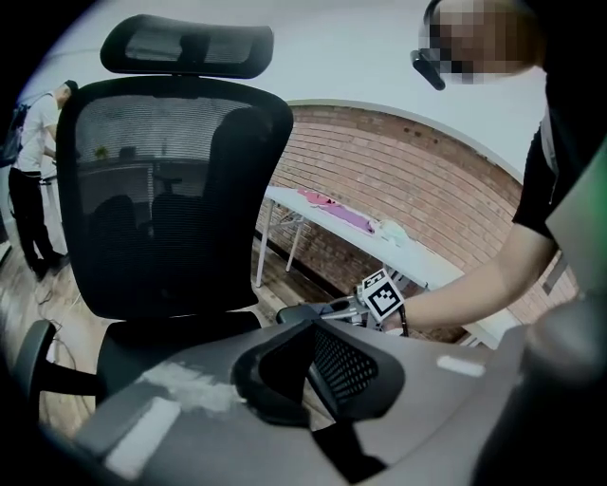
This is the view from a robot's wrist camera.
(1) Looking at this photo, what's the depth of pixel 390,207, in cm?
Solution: roughly 81.6 cm
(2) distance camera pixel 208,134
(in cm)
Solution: roughly 17.8 cm
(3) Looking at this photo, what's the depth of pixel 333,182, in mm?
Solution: roughly 985 mm
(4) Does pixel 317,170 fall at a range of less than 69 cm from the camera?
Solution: nope
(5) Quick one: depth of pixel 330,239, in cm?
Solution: roughly 111.5 cm
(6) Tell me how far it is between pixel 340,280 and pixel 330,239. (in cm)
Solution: roughly 34.9 cm
